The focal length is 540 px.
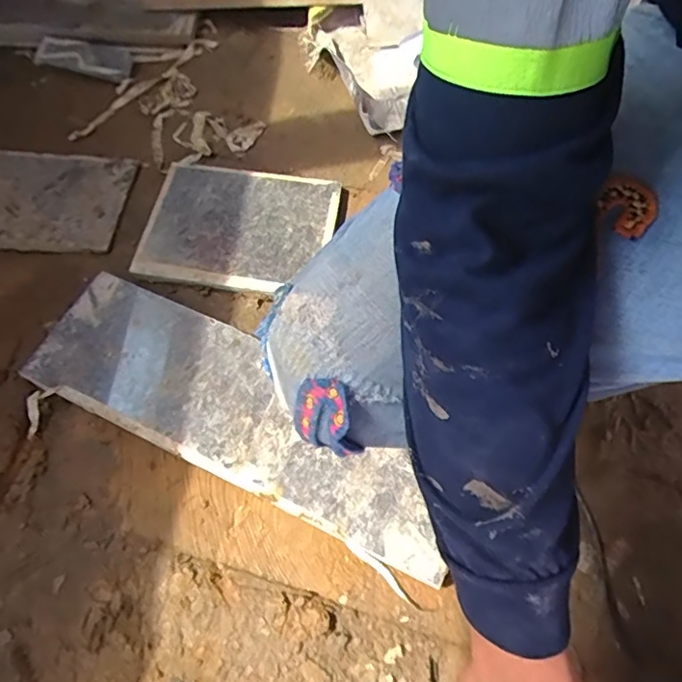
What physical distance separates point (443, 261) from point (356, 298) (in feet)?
0.257

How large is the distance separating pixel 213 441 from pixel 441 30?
0.443m

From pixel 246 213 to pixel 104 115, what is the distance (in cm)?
29.6

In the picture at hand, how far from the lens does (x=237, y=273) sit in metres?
0.665

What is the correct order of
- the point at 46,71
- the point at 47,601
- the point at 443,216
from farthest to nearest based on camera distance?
the point at 46,71 → the point at 47,601 → the point at 443,216

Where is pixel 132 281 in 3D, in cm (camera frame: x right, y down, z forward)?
(-25.3, -7.2, 65.2)

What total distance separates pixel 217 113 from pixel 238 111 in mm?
33

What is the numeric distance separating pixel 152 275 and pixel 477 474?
0.528 metres

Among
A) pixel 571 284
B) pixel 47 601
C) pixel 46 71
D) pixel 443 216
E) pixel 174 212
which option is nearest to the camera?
pixel 443 216

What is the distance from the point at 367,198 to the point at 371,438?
0.498 metres

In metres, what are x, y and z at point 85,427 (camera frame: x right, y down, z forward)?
(-0.278, 0.094, 0.584)

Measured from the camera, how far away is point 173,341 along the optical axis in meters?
0.600

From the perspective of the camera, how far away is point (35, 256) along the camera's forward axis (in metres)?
0.688

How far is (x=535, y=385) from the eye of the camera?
0.245m

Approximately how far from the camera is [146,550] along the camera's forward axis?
0.510 metres

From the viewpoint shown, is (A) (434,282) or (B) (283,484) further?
(B) (283,484)

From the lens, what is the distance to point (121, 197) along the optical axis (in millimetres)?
726

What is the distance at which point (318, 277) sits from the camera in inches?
12.66

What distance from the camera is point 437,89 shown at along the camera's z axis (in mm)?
229

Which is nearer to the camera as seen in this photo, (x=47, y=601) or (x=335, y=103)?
(x=47, y=601)

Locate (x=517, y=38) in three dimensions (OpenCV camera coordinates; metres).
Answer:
(0.062, -0.107, 0.190)

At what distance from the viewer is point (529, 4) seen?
183mm
